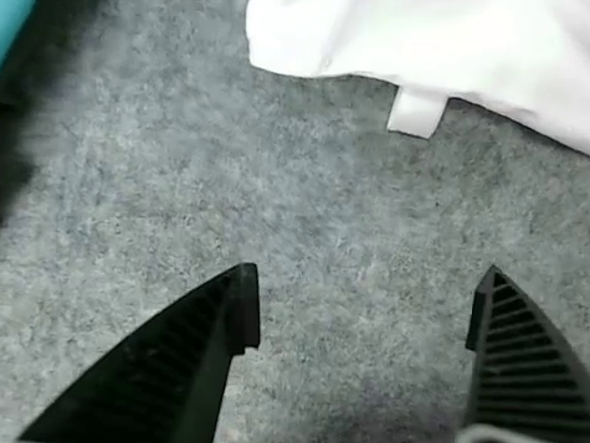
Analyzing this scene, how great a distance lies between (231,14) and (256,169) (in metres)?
0.049

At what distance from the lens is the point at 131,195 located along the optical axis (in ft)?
0.609

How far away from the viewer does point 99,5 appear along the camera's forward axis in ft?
0.543

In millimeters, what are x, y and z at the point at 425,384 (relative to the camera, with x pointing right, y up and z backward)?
(47, -59, -210)

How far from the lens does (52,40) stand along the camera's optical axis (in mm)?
169

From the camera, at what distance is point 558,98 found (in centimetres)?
17.6

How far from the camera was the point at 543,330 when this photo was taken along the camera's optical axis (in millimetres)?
106

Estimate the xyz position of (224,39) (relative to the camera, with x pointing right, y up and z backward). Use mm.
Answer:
(-22, 56, -169)

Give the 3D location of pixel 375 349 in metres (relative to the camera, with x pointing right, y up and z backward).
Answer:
(0.029, -0.045, -0.206)

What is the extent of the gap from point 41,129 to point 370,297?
123 mm

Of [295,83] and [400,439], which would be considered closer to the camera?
[295,83]

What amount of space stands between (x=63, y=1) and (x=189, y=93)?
1.79 inches

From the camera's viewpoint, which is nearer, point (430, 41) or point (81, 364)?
point (430, 41)

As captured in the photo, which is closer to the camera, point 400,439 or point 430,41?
point 430,41

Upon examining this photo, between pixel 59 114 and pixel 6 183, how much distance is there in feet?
0.100

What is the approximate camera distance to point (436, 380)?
0.210 m

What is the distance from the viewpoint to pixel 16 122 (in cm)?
17.8

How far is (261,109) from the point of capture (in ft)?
0.579

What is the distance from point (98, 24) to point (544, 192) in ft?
0.496

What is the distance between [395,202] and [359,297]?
0.118ft

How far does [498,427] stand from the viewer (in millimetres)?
83
